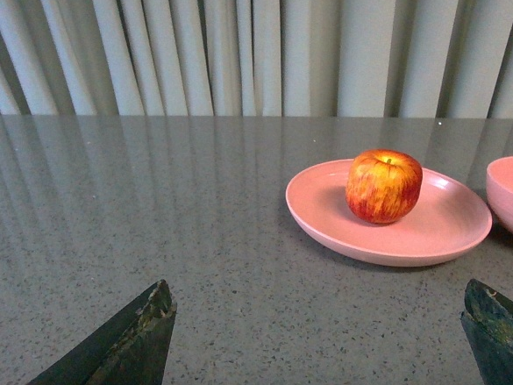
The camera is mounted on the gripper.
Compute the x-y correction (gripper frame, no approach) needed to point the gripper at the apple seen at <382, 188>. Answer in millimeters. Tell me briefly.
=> Move 82 mm right and 68 mm down.
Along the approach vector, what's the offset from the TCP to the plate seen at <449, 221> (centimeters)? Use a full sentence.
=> Depth-wise, along the approach, the plate seen at <449, 221> lies in front of the fingers by 21.6 cm.
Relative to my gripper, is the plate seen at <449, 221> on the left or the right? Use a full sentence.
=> Relative to my fingers, the plate seen at <449, 221> is on my right.
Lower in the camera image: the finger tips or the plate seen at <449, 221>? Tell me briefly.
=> The finger tips are lower in the camera image.
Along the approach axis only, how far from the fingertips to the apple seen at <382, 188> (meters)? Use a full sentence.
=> The along-axis distance from the fingertips to the apple seen at <382, 188> works out to 0.199 m.
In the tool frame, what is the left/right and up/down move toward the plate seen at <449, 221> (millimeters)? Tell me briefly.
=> You'd move 159 mm right and 112 mm down.
